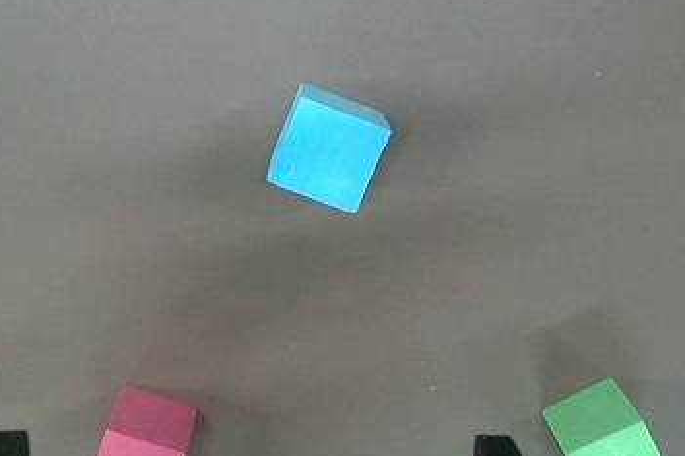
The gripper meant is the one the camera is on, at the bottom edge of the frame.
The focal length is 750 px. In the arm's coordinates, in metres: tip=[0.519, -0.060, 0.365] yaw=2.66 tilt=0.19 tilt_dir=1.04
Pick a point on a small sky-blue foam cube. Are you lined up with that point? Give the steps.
Small sky-blue foam cube: pixel (332, 138)
Spot straight below the gripper: (290, 127)
Error right in the picture ≈ 0.027 m
Error up in the picture ≈ -0.008 m
Picture right, in the arm's axes = (cos(yaw), sin(yaw)) = (cos(2.66), sin(2.66)) = (-0.886, 0.463)
Picture up, in the arm's axes = (-sin(yaw), cos(yaw)) = (-0.463, -0.886)
Move = error right × picture right + error up × picture up = 0.027 × (-0.886, 0.463) + (-0.008) × (-0.463, -0.886) = (-0.020, 0.020) m
Target = tip + move = (0.519, -0.060) + (-0.020, 0.020) = (0.499, -0.040) m
Length of the move = √((-0.020)² + 0.020²) = 0.028 m
Lined up (within 0.02 m)? 0.028 ≥ 0.02, so no
